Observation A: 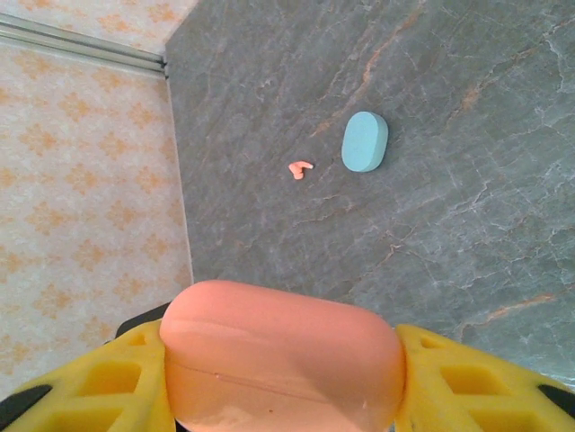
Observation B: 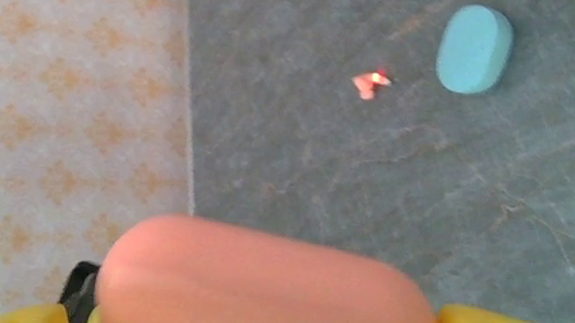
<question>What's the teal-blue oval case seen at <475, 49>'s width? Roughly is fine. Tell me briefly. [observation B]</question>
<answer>The teal-blue oval case seen at <475, 49> is approximately 46 mm in width.</answer>
